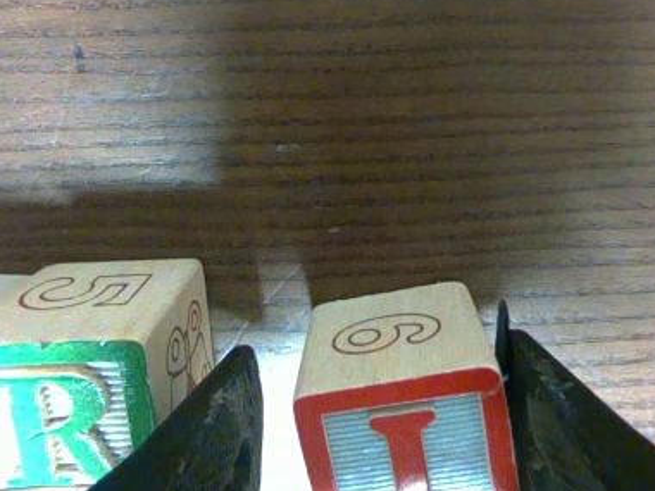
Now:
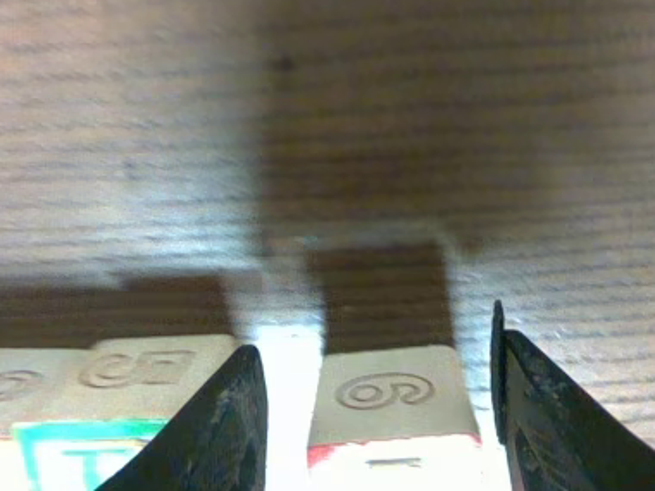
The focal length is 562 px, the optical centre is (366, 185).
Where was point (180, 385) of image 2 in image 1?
[135, 306]
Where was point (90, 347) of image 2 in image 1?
[32, 272]
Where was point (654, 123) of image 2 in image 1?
out of view
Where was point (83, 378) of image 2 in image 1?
[22, 301]
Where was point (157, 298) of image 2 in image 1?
[113, 216]
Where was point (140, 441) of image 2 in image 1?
[85, 368]
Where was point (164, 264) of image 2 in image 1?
[121, 175]
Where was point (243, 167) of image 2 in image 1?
[213, 60]
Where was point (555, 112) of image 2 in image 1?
[578, 3]
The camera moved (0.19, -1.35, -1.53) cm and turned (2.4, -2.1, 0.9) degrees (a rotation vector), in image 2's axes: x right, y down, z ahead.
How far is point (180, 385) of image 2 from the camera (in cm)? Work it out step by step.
In image 1: (135, 306)
Lens distortion: small
With the camera's turn undone = (135, 306) rotated by (-2.4, 2.1, -0.9) degrees = (159, 332)
Disparity in y = 332 − 385 = -53 px
Pixels from centre = 332 − 185 = 147 px
Depth = (focal length × move down − pixels from centre × move ahead) ÷ disparity = (562 × (-1.35) − 147 × (-1.53)) ÷ (-53) = (-758.7 − (-224.91)) ÷ (-53) = -533.79 ÷ (-53) = 10.1 cm
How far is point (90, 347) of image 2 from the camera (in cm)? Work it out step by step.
In image 1: (32, 272)
Lens distortion: small
With the camera's turn undone = (32, 272) rotated by (-2.4, 2.1, -0.9) degrees = (58, 299)
Disparity in y = 299 − 347 = -48 px
Pixels from centre = 299 − 185 = 114 px
Depth = (focal length × move down − pixels from centre × move ahead) ÷ disparity = (562 × (-1.35) − 114 × (-1.53)) ÷ (-48) = (-758.7 − (-174.42)) ÷ (-48) = -584.28 ÷ (-48) = 12.2 cm
